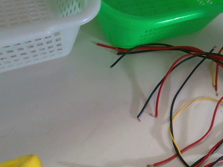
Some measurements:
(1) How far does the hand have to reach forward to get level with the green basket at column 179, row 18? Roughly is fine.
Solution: It's 18 cm.
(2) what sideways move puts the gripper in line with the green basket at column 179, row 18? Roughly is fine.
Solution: Probably 6 cm right.
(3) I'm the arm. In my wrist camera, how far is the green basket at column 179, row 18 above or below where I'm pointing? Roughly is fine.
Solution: You need 6 cm up.
